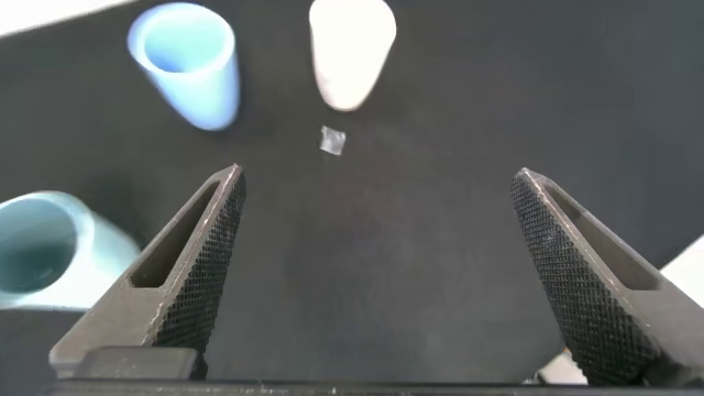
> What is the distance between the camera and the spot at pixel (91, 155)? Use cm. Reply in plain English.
The estimated depth of the spot at pixel (91, 155) from the camera is 35.7 centimeters.
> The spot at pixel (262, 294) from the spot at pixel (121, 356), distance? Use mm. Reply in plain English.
The estimated distance from the spot at pixel (121, 356) to the spot at pixel (262, 294) is 271 millimeters.
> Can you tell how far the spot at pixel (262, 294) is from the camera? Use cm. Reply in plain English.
The spot at pixel (262, 294) appears at a camera distance of 32.4 centimeters.
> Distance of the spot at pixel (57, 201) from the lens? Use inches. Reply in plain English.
The distance between the lens and the spot at pixel (57, 201) is 9.3 inches.
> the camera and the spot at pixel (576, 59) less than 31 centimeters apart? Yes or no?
No.
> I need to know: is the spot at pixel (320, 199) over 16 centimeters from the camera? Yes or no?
Yes.
